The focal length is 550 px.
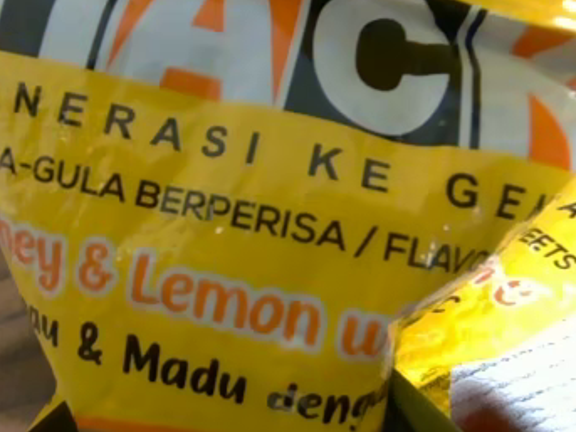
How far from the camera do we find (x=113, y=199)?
0.06 meters

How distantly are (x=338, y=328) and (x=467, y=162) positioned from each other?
0.02 meters

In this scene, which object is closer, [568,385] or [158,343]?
[158,343]

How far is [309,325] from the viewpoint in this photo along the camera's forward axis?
0.202ft

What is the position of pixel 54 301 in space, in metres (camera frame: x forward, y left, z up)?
(0.060, 0.026, -0.010)

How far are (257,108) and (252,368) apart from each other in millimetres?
29

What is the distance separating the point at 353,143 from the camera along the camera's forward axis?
0.06 m

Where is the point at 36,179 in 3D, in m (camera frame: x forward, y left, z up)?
(0.059, 0.028, 0.004)

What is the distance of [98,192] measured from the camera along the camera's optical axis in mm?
59

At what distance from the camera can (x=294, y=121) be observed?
0.199 feet

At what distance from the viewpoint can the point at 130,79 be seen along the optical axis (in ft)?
0.19

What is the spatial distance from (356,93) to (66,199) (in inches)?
1.36

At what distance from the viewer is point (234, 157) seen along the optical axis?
0.06 m

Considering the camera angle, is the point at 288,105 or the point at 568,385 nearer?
the point at 288,105

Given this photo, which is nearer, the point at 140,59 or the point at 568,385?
the point at 140,59

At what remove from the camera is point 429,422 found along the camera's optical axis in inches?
2.91

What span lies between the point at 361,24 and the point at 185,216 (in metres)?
0.03

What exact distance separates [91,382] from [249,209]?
0.03 metres

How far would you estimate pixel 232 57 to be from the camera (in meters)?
0.06

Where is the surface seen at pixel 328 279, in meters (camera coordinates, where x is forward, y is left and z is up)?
(0.061, -0.004, -0.007)

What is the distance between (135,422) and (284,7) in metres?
0.05
